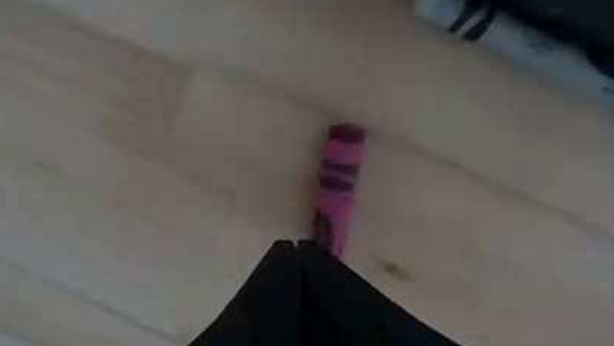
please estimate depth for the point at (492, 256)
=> It's 5.0 in away.
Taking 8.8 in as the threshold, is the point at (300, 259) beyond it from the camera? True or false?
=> false
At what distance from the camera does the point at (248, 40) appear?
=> I'd say 4.4 in.
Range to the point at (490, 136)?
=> It's roughly 4.7 in from the lens.
